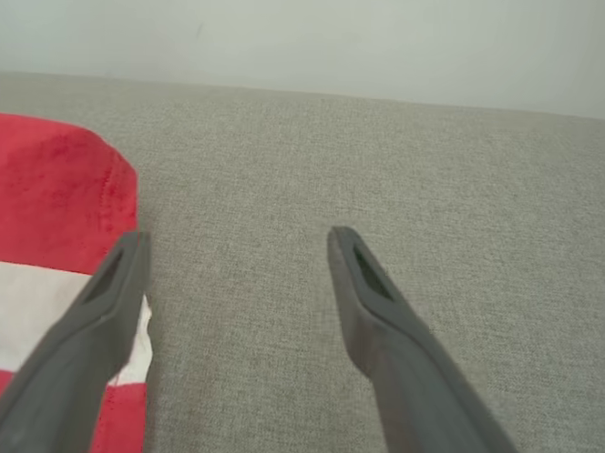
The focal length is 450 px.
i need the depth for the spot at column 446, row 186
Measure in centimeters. 29.2
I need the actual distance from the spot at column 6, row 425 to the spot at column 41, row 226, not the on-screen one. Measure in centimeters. 13.2
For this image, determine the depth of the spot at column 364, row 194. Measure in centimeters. 27.8
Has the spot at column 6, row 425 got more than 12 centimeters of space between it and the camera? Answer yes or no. no
